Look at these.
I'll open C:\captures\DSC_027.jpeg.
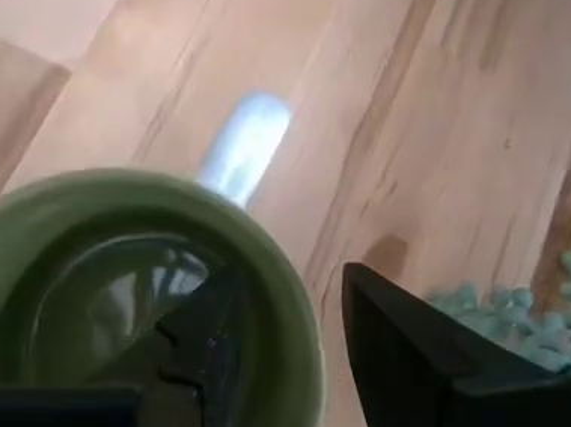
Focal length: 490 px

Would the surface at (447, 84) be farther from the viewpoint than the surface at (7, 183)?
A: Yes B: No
A
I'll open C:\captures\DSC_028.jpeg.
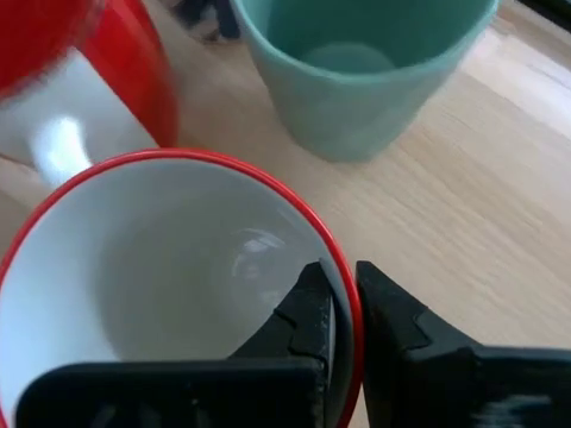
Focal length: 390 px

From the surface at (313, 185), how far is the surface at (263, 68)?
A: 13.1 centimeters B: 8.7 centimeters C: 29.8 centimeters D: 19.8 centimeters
B
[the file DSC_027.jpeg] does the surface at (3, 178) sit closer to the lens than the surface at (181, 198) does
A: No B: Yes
A
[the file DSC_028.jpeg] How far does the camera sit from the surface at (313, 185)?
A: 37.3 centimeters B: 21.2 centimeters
B
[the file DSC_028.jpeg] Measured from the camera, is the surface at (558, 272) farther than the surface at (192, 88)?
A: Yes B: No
B
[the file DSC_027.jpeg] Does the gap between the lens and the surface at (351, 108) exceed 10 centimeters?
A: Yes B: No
A
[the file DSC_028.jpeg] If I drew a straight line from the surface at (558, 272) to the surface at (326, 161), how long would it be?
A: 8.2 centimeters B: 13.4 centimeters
B
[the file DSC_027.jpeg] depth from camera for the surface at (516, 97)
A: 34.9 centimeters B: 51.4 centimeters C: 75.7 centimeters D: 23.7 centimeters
D
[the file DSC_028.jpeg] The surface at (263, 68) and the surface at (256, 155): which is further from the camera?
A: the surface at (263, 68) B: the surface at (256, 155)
B
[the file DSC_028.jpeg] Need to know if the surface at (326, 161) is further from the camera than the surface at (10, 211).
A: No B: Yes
A
